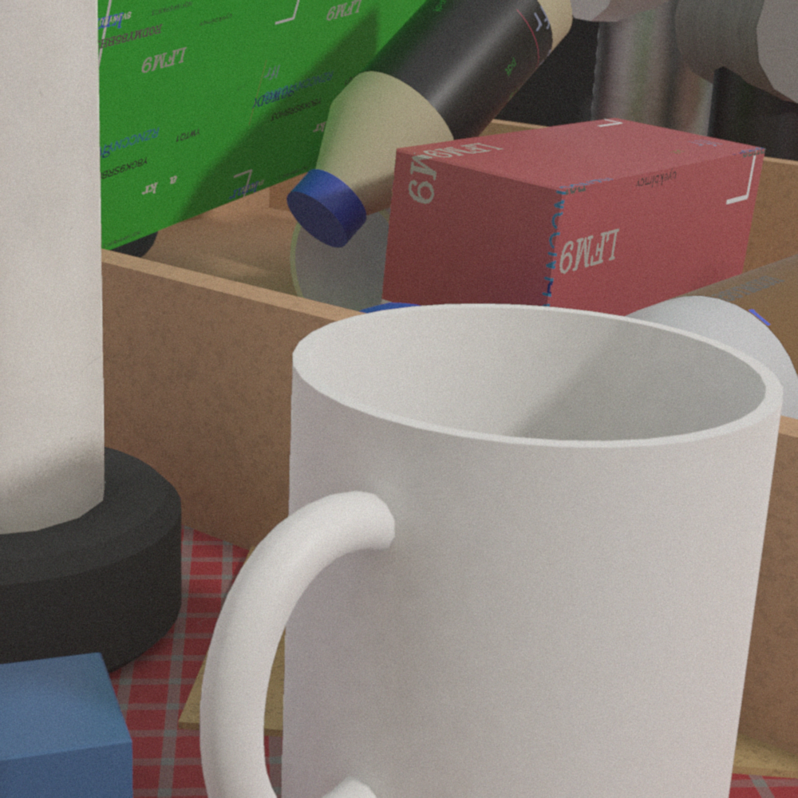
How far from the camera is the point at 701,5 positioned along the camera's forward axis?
2.725 feet

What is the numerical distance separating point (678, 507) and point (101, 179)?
398mm

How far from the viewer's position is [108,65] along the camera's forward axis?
0.541m

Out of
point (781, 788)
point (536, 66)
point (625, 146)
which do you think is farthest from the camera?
point (536, 66)

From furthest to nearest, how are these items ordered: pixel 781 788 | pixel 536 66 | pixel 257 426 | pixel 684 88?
1. pixel 684 88
2. pixel 536 66
3. pixel 257 426
4. pixel 781 788

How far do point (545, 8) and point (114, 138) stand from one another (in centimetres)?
18.3

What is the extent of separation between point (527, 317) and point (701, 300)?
0.497ft

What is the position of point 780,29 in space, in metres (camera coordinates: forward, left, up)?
(0.782, -0.205, 0.199)

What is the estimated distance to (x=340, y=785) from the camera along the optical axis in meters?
0.257

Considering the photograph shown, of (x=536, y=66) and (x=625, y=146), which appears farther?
(x=536, y=66)

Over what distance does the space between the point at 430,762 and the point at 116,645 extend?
0.394ft

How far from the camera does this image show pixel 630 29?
3.015 ft

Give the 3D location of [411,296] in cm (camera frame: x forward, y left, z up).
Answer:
(52.5, -0.4, 3.7)

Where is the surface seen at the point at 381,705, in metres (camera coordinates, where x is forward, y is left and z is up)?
(0.250, 0.003, -0.053)

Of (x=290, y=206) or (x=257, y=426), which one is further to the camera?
(x=290, y=206)

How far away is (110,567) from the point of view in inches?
13.24

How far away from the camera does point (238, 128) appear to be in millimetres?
636

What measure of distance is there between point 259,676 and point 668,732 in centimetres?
7.5

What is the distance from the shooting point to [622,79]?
93.0cm

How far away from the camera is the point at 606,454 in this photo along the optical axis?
22.7cm

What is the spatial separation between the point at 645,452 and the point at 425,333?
0.284ft

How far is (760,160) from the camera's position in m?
0.596

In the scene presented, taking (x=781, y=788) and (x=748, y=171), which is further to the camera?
(x=748, y=171)
